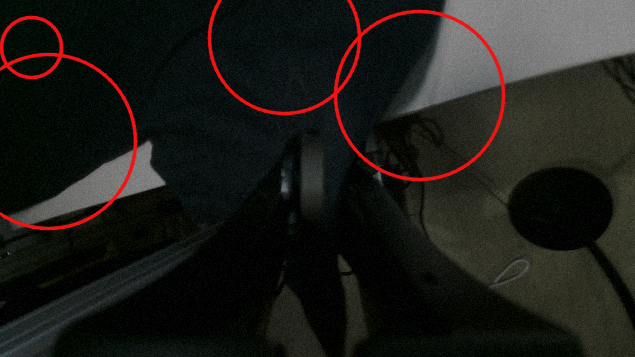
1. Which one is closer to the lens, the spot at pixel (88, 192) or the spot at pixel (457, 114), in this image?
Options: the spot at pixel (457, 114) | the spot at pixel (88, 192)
the spot at pixel (88, 192)
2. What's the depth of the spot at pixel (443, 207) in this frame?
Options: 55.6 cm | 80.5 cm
80.5 cm
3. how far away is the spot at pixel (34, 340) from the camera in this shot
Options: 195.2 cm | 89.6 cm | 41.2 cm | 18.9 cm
18.9 cm
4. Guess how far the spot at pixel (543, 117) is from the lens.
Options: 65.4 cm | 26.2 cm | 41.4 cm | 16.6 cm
65.4 cm
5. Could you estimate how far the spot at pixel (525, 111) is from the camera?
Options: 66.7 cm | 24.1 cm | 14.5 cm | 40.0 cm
66.7 cm
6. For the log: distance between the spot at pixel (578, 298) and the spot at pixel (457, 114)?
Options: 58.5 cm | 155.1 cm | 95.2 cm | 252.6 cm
58.5 cm
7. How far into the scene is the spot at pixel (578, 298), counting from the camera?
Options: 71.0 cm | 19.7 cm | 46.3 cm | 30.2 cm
71.0 cm
